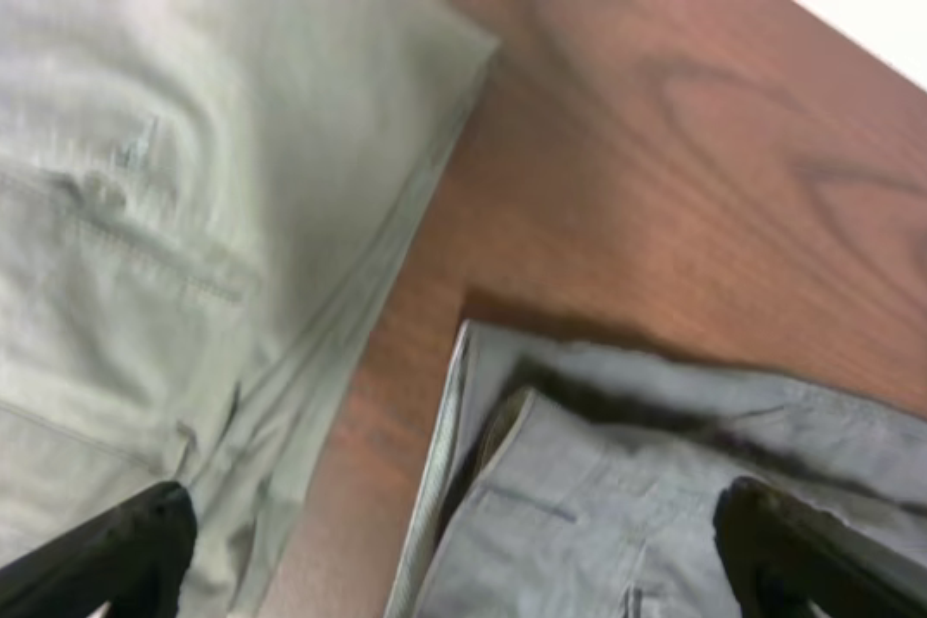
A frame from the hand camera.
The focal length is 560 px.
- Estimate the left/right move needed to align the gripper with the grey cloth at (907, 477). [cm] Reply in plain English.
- 25.9 cm right, approximately.
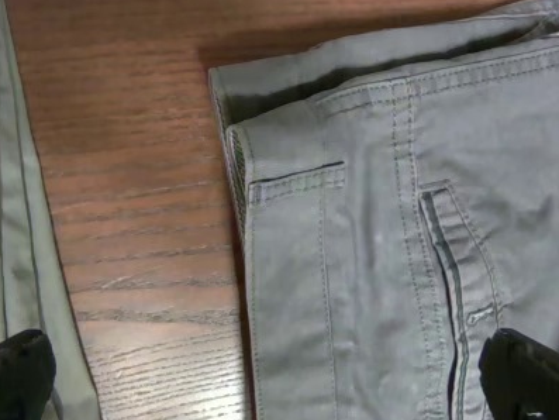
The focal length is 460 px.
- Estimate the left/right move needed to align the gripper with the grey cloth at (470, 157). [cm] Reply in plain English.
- 10.0 cm right, approximately.
